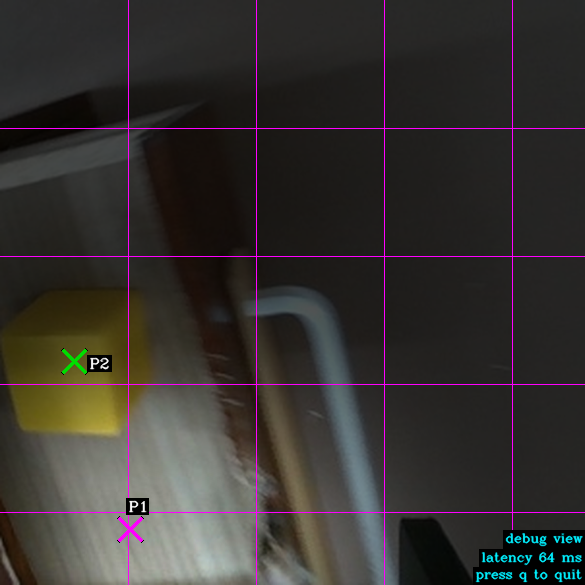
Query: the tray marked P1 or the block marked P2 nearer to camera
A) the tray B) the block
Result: B) the block
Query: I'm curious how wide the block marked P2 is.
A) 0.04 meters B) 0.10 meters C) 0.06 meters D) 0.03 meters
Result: C) 0.06 meters
